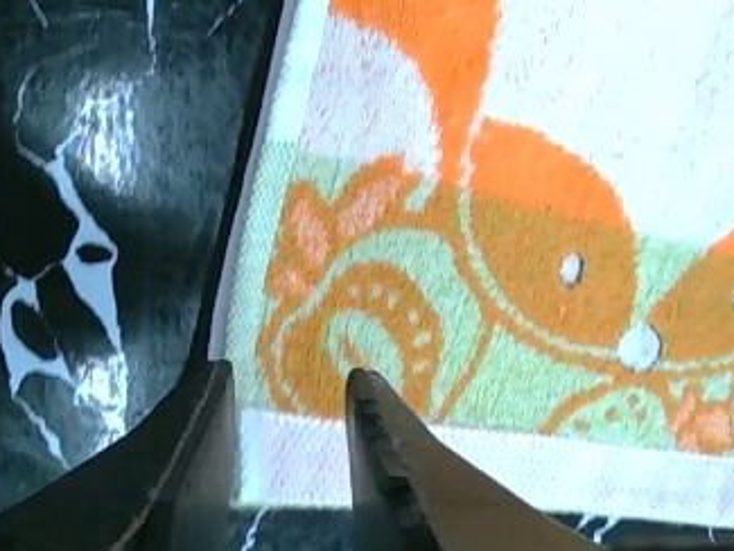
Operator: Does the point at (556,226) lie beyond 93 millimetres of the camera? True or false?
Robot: true
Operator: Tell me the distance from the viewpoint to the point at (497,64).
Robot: 200 millimetres
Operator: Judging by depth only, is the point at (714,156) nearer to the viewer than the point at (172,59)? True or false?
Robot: false
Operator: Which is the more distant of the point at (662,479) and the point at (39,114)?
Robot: the point at (662,479)
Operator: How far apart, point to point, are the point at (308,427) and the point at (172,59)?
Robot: 83 millimetres
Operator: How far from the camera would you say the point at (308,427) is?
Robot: 194 millimetres
